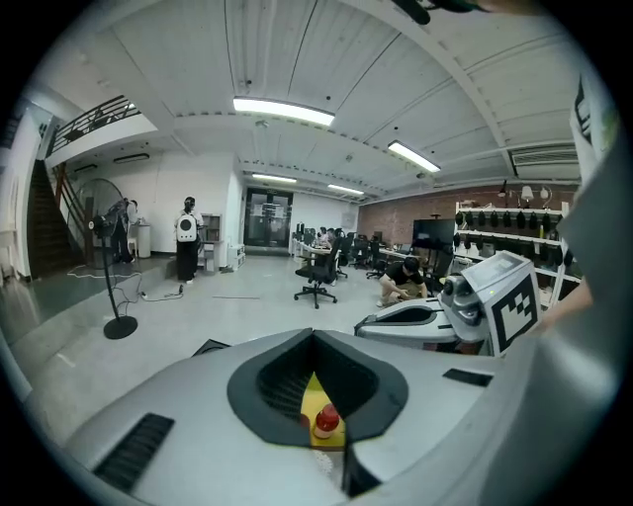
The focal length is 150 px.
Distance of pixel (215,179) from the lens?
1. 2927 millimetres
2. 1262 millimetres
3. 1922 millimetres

1

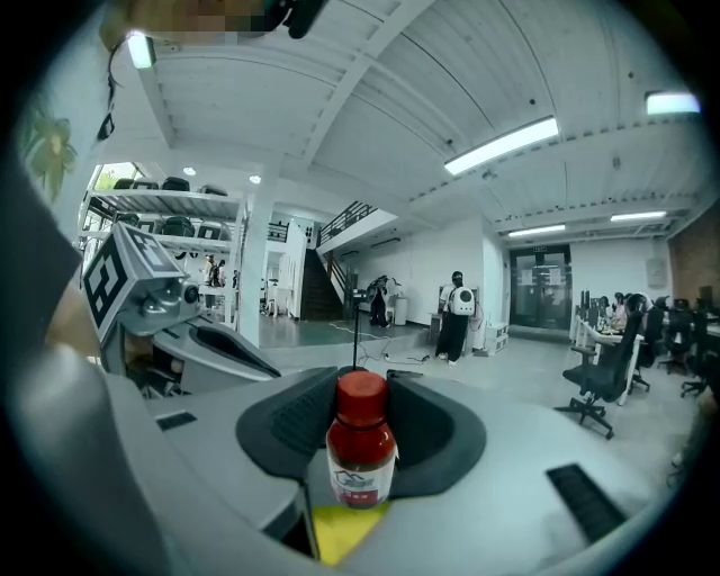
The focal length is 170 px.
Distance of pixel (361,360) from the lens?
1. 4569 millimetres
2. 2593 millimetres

2

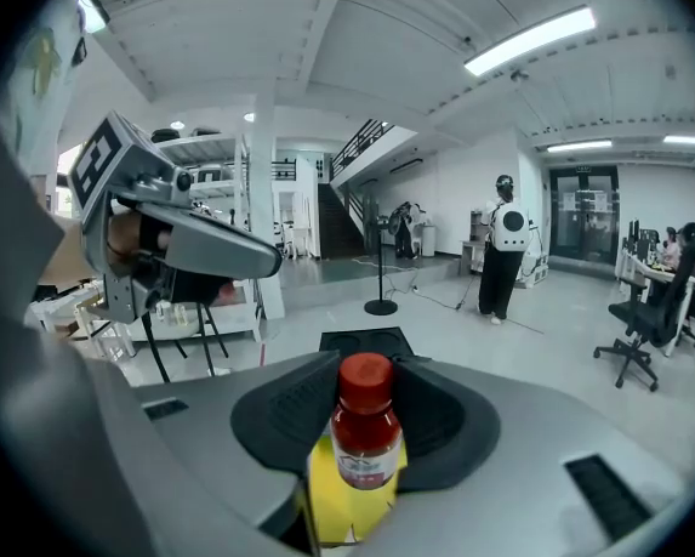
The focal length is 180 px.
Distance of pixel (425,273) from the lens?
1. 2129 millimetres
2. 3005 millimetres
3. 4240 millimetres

2

